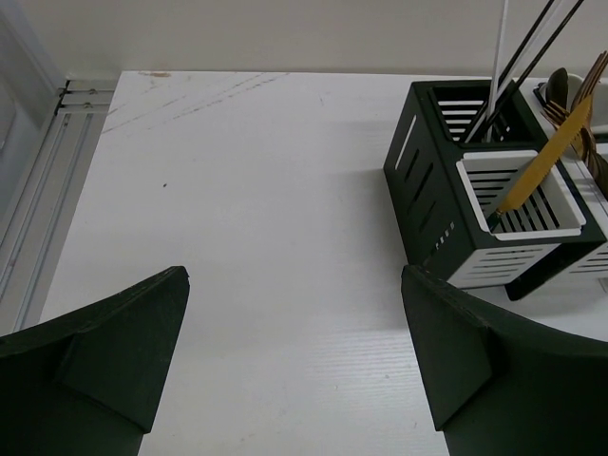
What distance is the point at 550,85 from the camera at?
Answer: 341 mm, roughly.
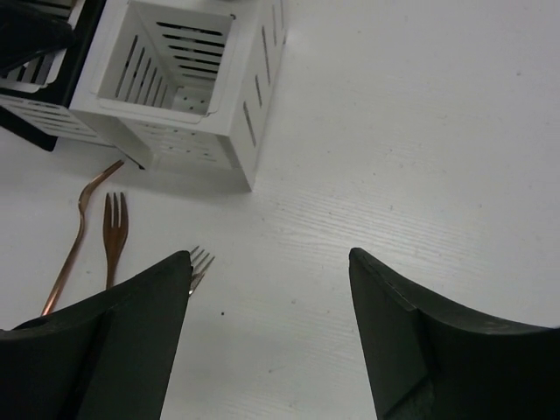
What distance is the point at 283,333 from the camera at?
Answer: 312 mm, roughly.
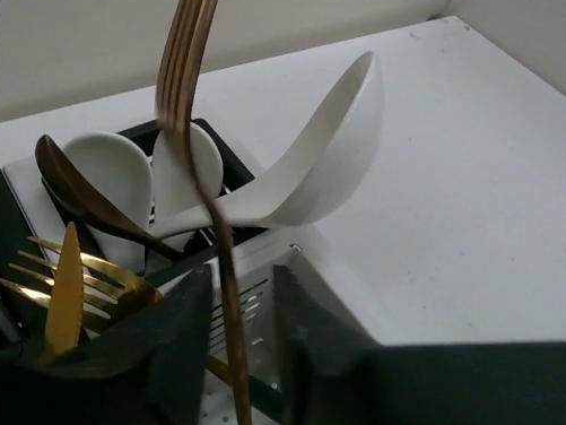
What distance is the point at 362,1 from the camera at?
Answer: 551 mm, roughly.
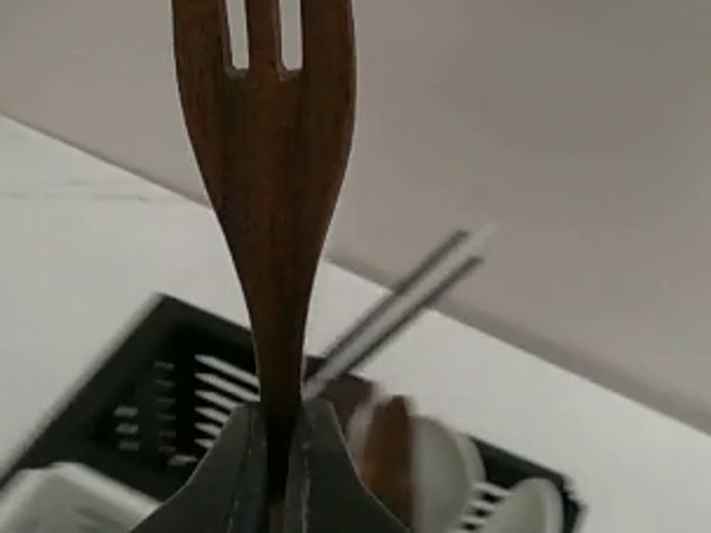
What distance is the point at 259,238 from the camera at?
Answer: 132 mm, roughly.
